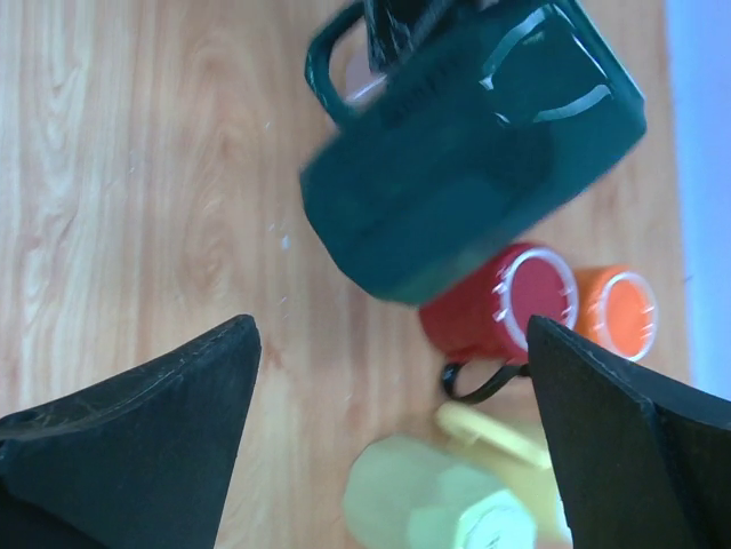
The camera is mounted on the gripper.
(1) Is the surface at (x=351, y=143) more distant from the camera than 40 cm?
A. Yes
B. No
Solution: B
(2) If I'm looking through this camera, how far away is the surface at (x=123, y=169)?
A. 52 cm
B. 29 cm
C. 9 cm
D. 16 cm
Solution: B
(3) ok so the surface at (x=418, y=520) and the surface at (x=721, y=378), which one is further away from the camera in this shot
A. the surface at (x=418, y=520)
B. the surface at (x=721, y=378)
Solution: B
(4) If I'm looking through this camera, how far away is the surface at (x=395, y=227)?
A. 17 cm
B. 9 cm
Solution: A
(5) Guess how far the surface at (x=432, y=170) is from the lens.
A. 16 cm
B. 34 cm
Solution: A
(6) How far does the surface at (x=708, y=90) lie from the point of view of this shot?
A. 57 cm
B. 83 cm
Solution: A
